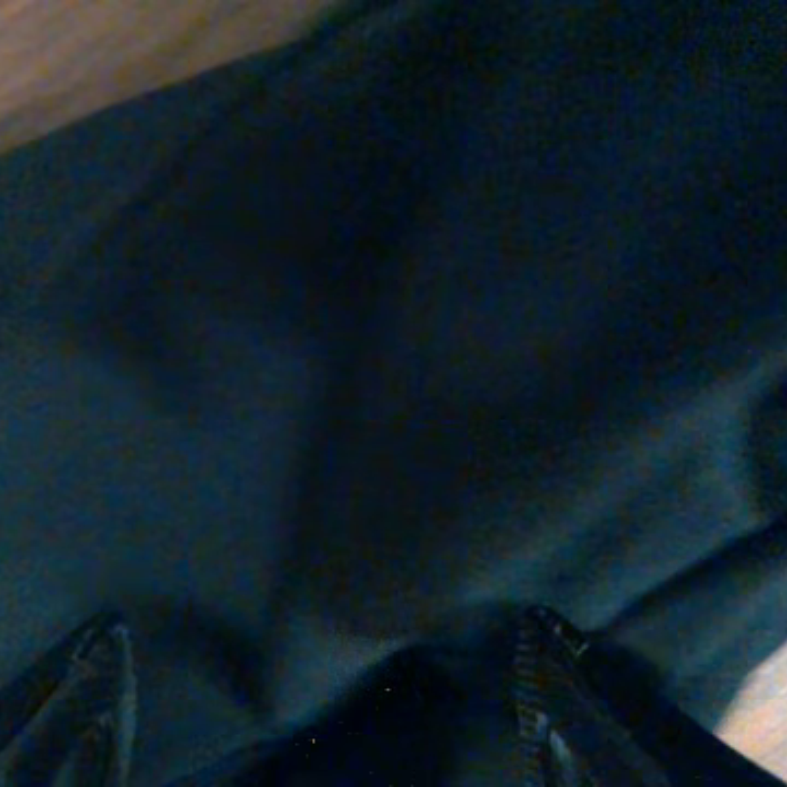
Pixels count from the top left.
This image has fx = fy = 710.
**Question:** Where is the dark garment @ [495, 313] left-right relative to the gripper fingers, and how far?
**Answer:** right 1.4 in

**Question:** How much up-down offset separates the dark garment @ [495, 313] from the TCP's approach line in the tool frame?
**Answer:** up 0.8 in

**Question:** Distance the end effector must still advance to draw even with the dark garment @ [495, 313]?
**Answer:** approx. 2.8 in

